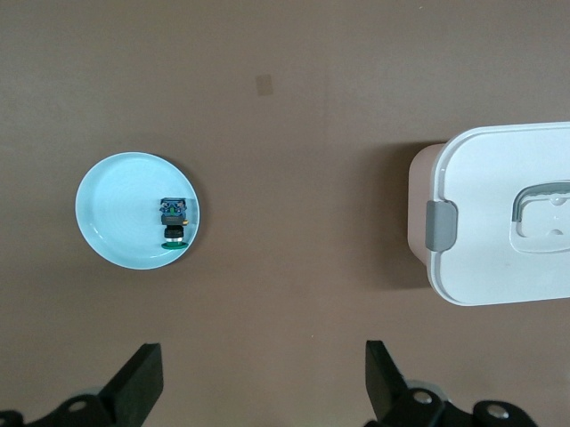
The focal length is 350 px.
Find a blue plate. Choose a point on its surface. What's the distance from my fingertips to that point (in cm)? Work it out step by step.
Where the fingertips would meet: at (266, 347), depth ~ 16.4 cm
Blue plate: at (121, 191), depth ~ 53.5 cm
Forward = object depth - fingertip depth = 53.5 - 16.4 = 37.1 cm
Right of the fingertips ~ -24.8 cm
Down from the fingertips ~ -10.2 cm
Distance = sqrt(forward**2 + right**2 + down**2) = sqrt(37.1**2 + (-24.8)**2 + (-10.2)**2) = 45.8 cm
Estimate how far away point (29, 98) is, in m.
0.497
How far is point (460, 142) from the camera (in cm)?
41.7
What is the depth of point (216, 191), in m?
0.550
